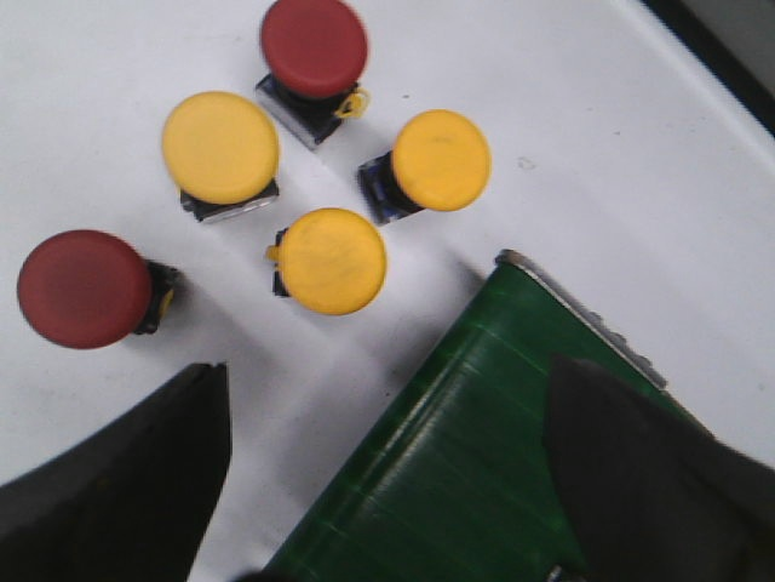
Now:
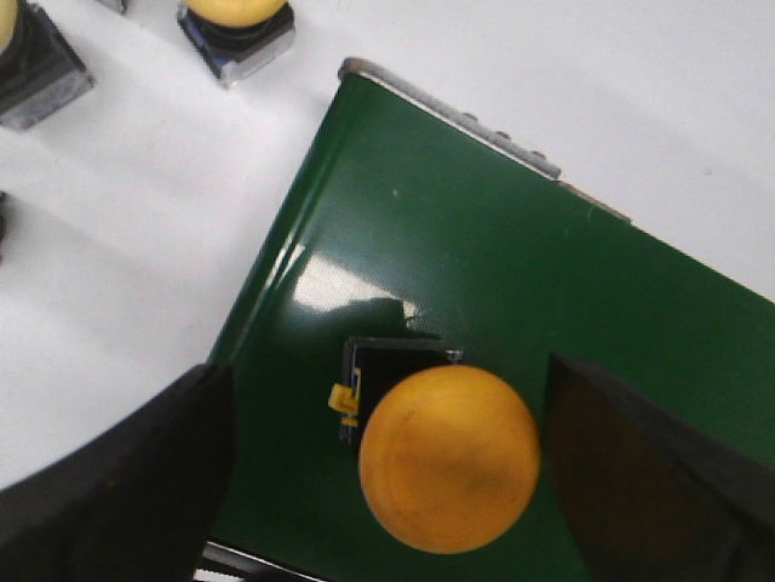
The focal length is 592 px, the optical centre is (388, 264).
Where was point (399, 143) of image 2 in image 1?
[538, 329]
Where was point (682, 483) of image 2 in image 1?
on the gripper
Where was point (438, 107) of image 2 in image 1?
[574, 304]
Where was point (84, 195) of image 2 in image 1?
[240, 288]
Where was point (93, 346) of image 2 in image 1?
hidden
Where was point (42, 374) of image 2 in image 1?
hidden
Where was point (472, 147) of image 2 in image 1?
[596, 345]
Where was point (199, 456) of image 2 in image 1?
on the gripper
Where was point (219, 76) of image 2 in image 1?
[382, 221]
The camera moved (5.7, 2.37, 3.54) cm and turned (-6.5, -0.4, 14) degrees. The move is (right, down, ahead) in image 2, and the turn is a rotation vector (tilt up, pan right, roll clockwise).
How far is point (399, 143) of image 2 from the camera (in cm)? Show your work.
In image 1: (538, 329)
Lens distortion: small
Without the rotation = (538, 329) rotated by (6.5, 0.4, -14) degrees = (545, 224)
Parallax in x = 545 - 399 = 146 px
Pixels from centre = 545 - 388 = 157 px
Depth = (focal length * move right - pixels from centre * move ahead) / parallax = (592 * 5.7 - 157 * 3.54) / 146 = (3374.4 - 555.78) / 146 = 2818.62 / 146 = 19.3 cm
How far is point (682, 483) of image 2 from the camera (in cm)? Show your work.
In image 1: it moves with the camera, so can't triangulate
Depth by eye ~ 7.5 cm
